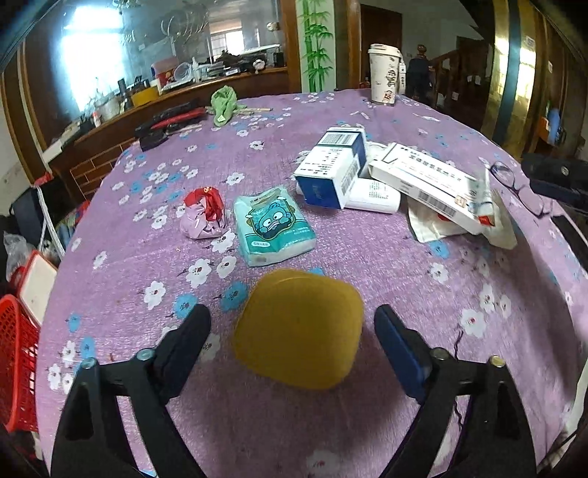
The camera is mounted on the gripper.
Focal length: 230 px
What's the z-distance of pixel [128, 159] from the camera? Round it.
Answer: It's 15 inches away.
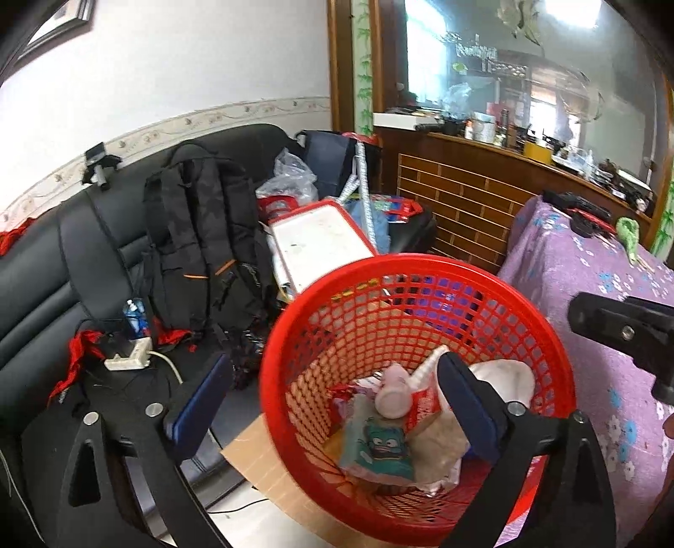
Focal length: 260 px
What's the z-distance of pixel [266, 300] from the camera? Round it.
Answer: It's 25 inches away.
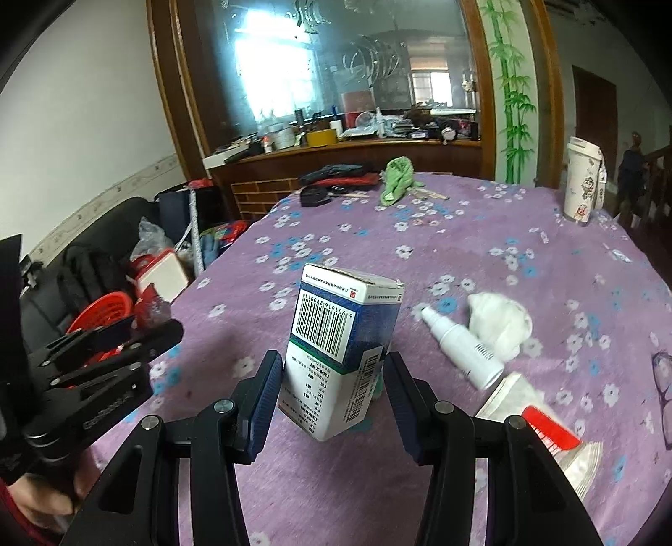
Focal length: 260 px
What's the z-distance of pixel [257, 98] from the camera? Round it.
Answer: It's 37 inches away.
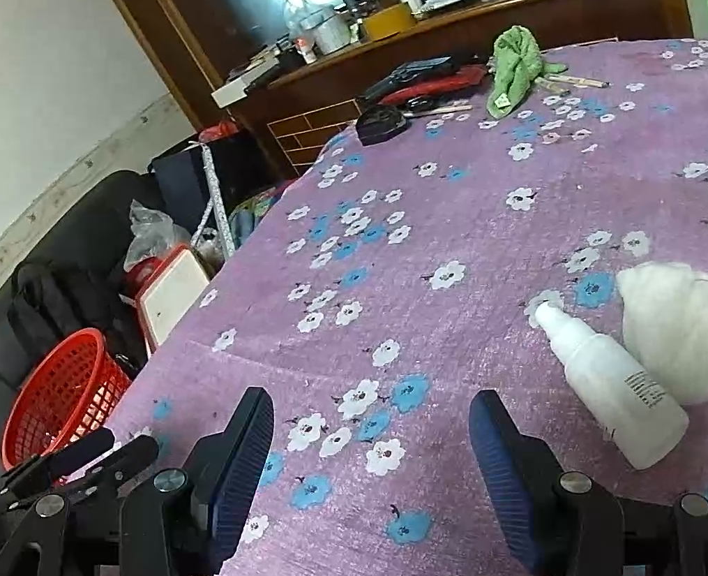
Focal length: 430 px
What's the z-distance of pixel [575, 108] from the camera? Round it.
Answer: It's 15 inches away.
